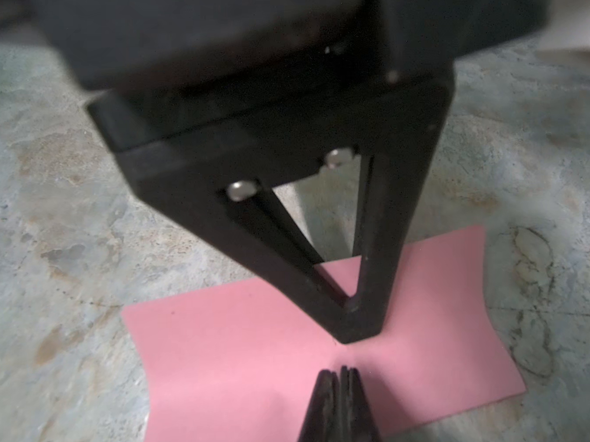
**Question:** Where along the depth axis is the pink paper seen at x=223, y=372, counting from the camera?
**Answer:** 0.107 m

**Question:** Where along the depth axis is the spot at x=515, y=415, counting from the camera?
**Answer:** 0.081 m

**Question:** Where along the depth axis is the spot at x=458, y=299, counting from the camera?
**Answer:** 0.101 m

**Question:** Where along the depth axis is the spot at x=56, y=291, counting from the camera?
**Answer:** 0.144 m

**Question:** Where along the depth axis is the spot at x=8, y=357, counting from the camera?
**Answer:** 0.131 m

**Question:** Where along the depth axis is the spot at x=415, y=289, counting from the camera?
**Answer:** 0.104 m

